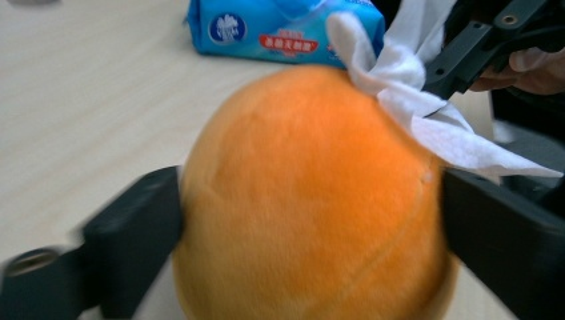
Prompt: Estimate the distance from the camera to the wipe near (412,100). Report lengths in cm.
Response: The wipe near (412,100) sits about 10.2 cm away.

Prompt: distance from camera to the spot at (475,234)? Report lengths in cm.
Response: It's about 7.3 cm away.

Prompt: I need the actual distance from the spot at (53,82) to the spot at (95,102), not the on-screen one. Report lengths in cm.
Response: Around 4.5 cm.

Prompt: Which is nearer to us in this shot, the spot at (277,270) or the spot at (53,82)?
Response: The spot at (277,270) is the nearer one.

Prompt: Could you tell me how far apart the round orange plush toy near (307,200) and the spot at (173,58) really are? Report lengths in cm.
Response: Around 26.1 cm.

